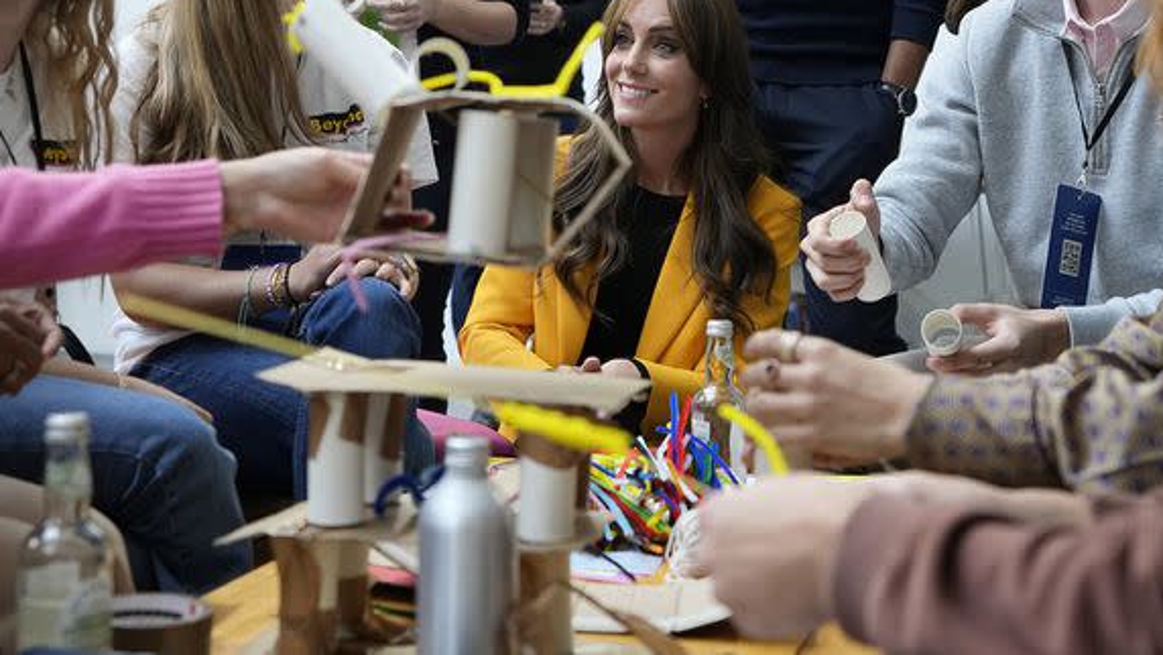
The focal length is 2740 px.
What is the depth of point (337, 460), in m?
2.172
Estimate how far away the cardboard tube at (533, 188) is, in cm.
222.7
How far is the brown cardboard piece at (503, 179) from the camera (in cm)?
221.9
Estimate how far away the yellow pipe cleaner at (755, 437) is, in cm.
205.7
